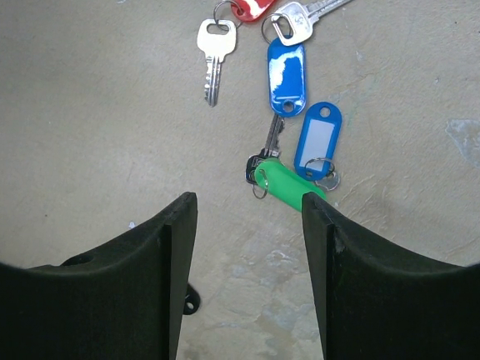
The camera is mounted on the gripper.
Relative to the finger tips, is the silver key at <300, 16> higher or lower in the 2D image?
In the 2D image, the silver key at <300, 16> appears higher than the finger tips.
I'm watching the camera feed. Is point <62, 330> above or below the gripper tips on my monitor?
In the photo, point <62, 330> is below the gripper tips.
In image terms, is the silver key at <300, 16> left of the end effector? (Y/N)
N.
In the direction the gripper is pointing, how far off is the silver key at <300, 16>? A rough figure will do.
Something like 4 inches.
